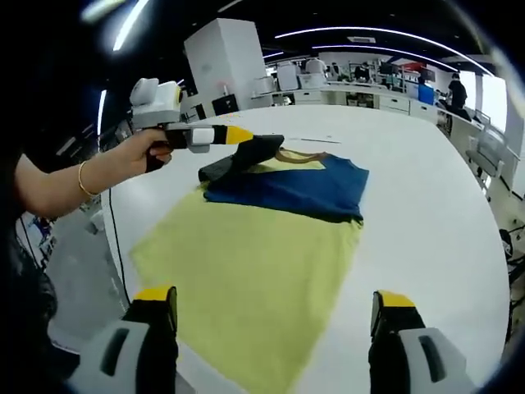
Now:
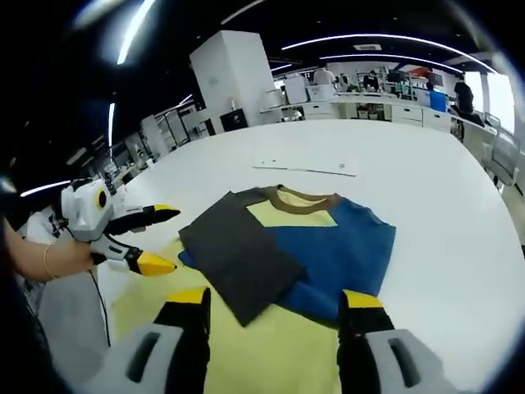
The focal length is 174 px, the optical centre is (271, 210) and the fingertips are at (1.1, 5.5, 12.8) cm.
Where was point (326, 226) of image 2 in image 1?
[318, 169]
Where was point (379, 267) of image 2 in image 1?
[356, 190]
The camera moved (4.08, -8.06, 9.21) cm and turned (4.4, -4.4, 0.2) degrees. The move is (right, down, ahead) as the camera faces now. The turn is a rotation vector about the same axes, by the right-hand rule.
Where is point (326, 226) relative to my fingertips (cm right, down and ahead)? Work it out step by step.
Match in image 1: (318, 169)
Lens distortion: too large to triangulate
Estimated depth ~ 23.9 cm
Right of the camera ~ 8.0 cm
Down from the camera ~ 2.4 cm
From the fingertips = (right, down, depth) - fingertips = (8.0, 2.4, 23.9) - (1.1, 5.5, 12.8) = (6.9, -3.1, 11.1) cm
Between the fingers? no
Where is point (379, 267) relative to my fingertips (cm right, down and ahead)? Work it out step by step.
Match in image 1: (356, 190)
Lens distortion: too large to triangulate
Estimated depth ~ 16.2 cm
Right of the camera ~ 12.3 cm
Down from the camera ~ 6.5 cm
From the fingertips = (right, down, depth) - fingertips = (12.3, 6.5, 16.2) - (1.1, 5.5, 12.8) = (11.2, 1.0, 3.4) cm
Between the fingers? no
